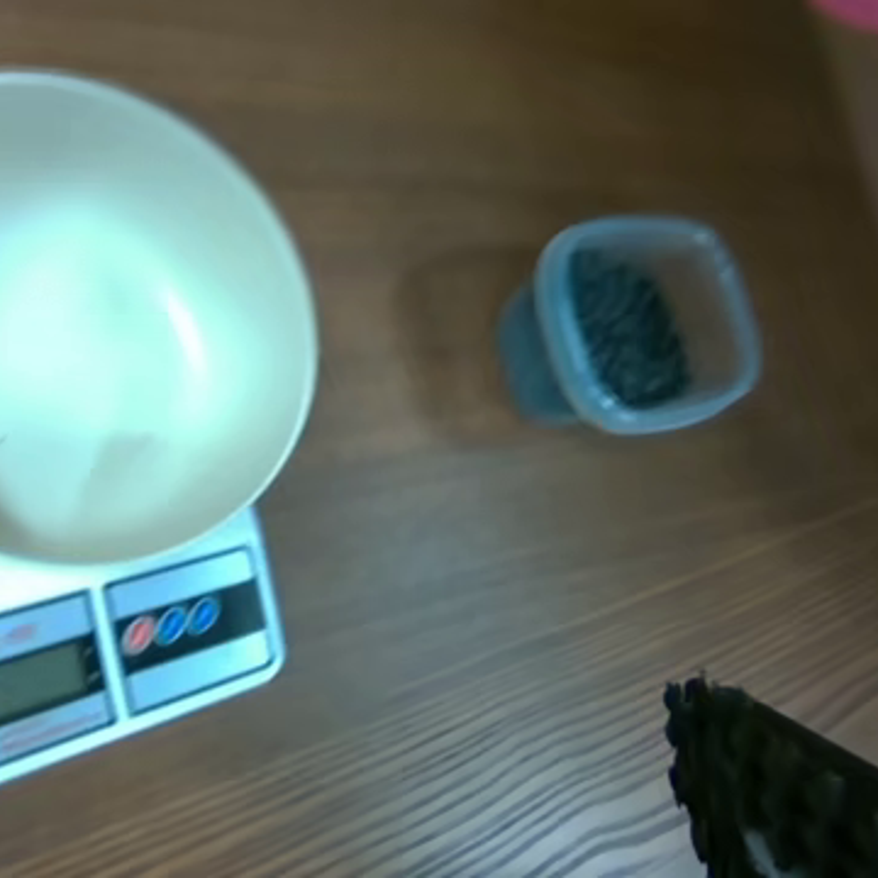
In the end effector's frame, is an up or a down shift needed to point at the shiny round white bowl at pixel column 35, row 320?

down

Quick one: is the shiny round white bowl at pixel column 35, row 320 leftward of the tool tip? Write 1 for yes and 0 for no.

1

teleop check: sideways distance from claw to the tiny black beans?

167 mm right

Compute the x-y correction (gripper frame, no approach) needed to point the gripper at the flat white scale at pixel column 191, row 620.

57 mm left; 143 mm down

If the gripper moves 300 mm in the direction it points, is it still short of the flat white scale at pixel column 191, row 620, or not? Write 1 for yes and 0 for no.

0

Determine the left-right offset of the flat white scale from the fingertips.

57 mm left

